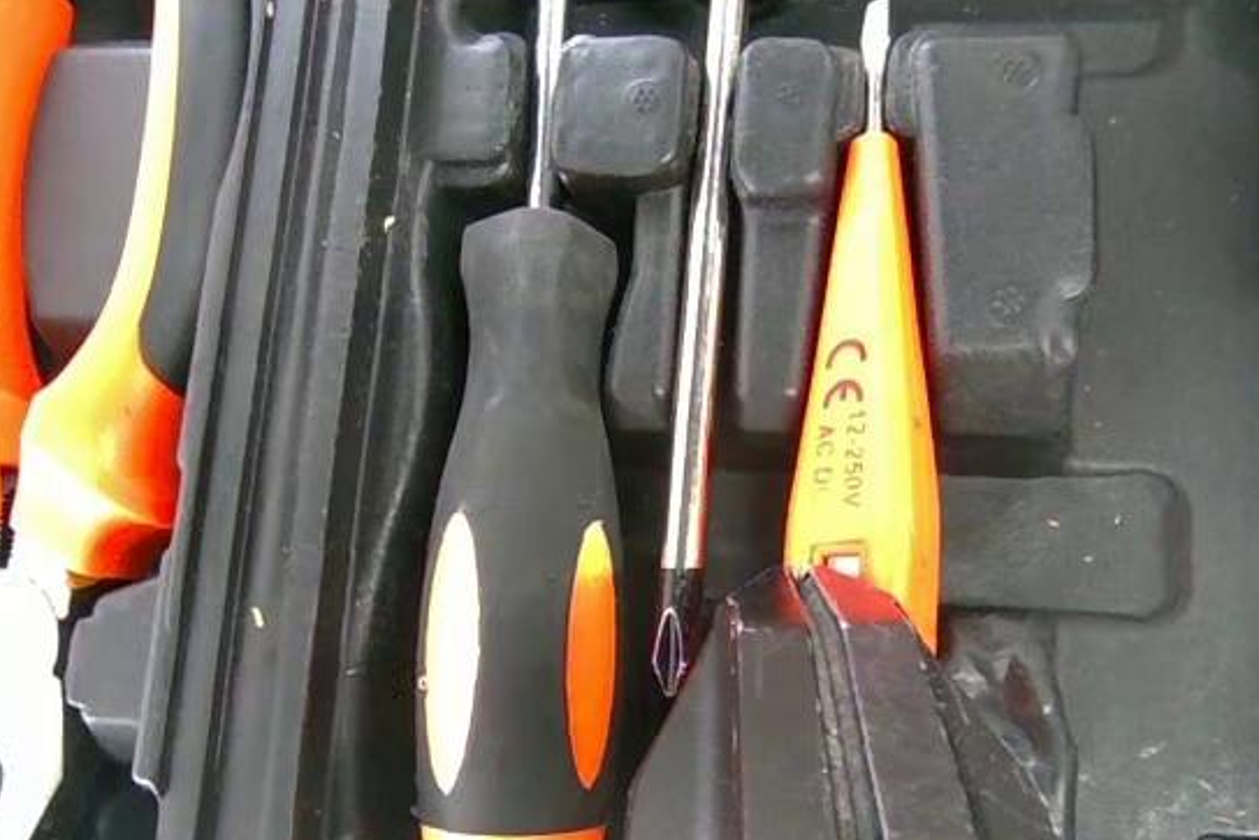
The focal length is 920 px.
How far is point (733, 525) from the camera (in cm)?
12.1
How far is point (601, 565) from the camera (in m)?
0.108
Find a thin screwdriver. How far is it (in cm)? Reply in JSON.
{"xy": [518, 688], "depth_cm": 10.1}
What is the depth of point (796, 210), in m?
0.111
